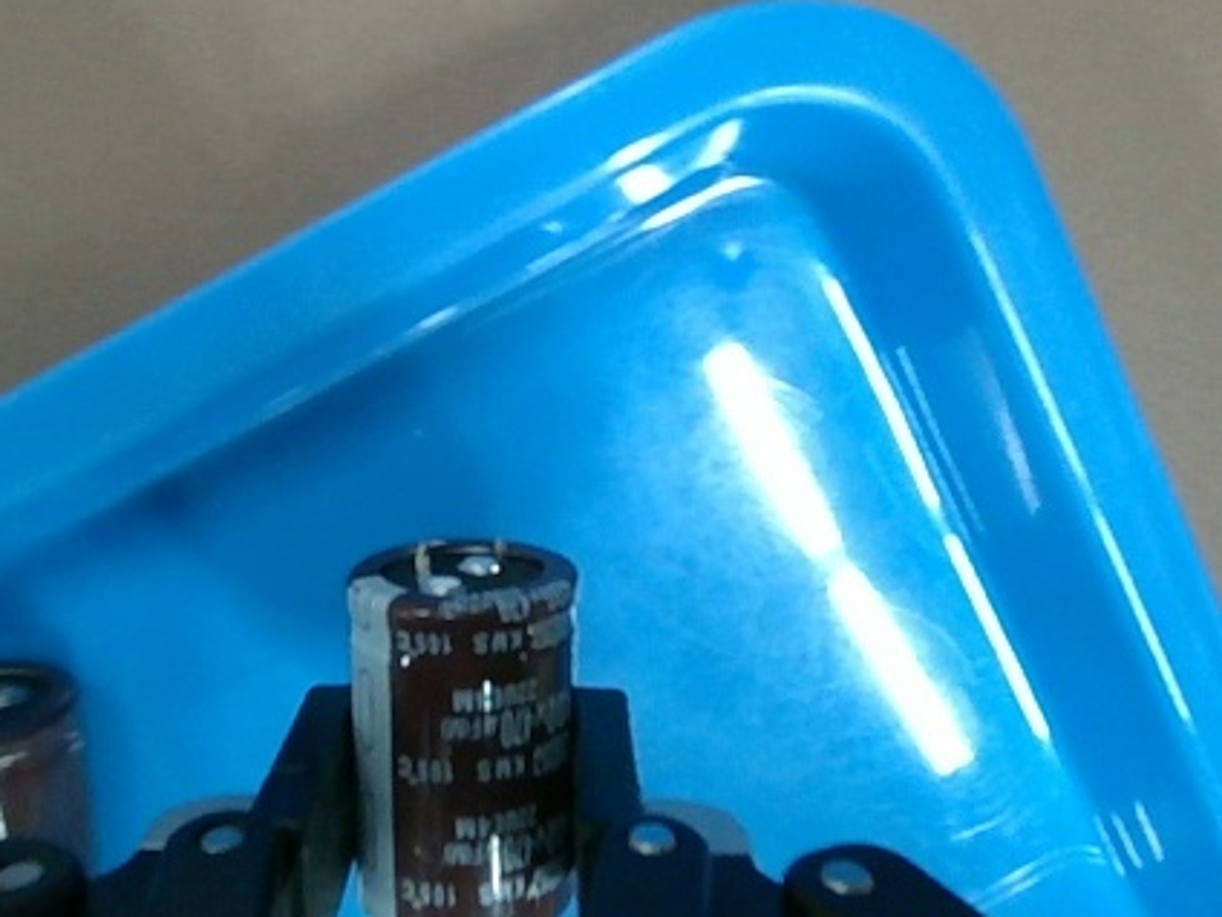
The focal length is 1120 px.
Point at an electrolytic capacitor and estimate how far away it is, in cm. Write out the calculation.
Pixel: (462, 742)
Edges: (355, 748), (572, 748)
Size in pixels = 572 - 355 = 217 px
Real size ≈ 2.8 cm
Distance = focal length * real size / size in pixels = 1120 * 2.8 / 217 = 14.5 cm
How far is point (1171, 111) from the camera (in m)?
0.183
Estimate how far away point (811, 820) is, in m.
0.199
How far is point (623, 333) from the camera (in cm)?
18.0
